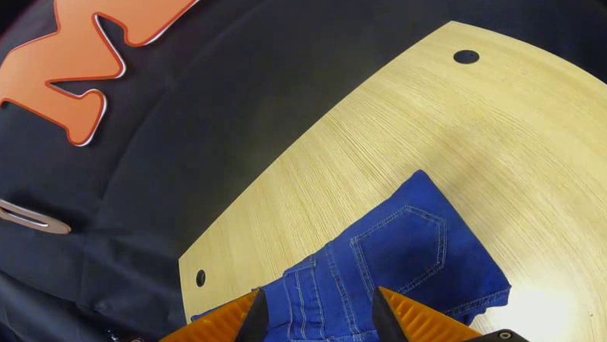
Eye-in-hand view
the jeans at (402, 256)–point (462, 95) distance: 29.6 cm
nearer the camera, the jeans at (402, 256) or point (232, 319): point (232, 319)
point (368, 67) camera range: 45.1 cm
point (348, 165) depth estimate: 40.5 cm
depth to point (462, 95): 31.8 cm
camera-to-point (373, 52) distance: 42.7 cm
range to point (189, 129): 38.2 cm
